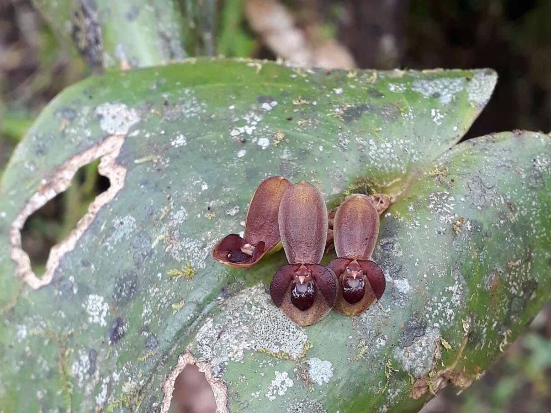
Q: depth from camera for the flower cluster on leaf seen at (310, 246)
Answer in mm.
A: 127
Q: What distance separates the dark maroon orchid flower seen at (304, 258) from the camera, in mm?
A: 127
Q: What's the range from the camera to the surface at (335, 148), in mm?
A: 142
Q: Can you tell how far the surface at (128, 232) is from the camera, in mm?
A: 143
